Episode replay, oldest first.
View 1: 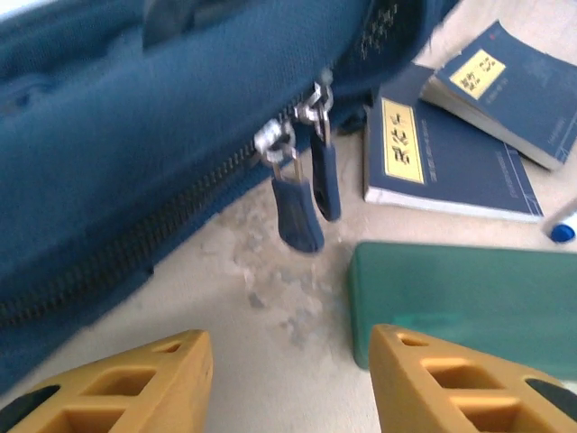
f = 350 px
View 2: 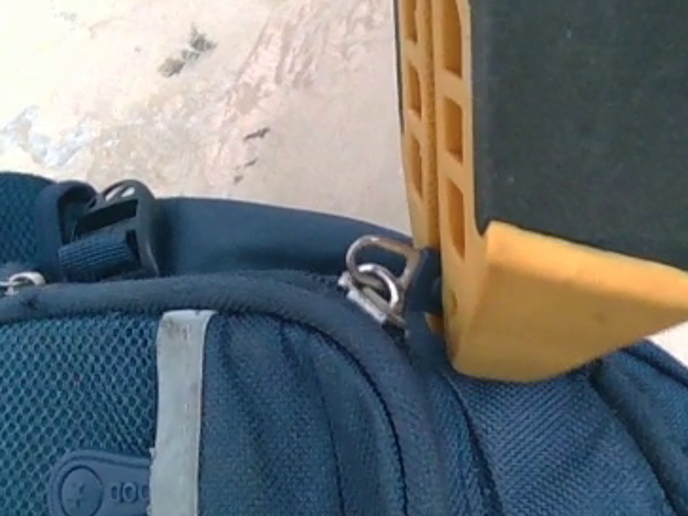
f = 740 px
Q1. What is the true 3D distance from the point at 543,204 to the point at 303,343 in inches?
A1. 2.0 in.

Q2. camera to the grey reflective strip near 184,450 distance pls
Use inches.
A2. 4.7 in.

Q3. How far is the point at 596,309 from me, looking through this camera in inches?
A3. 3.7 in.

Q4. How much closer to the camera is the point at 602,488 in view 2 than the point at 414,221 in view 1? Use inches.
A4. 5.4 in.

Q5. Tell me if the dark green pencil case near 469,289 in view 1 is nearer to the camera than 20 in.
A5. Yes.

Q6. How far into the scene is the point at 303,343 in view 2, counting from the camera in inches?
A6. 4.8 in.

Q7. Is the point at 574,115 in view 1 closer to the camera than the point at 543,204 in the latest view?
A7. No.

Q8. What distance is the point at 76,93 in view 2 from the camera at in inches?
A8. 15.1 in.

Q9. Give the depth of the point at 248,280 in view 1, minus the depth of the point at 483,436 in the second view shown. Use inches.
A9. 4.0 in.

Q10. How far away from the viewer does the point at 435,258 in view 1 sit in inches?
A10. 8.1 in.

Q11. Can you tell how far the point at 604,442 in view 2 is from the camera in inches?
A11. 4.7 in.

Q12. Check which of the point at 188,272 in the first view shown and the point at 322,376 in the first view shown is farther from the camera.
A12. The point at 188,272 in the first view shown.

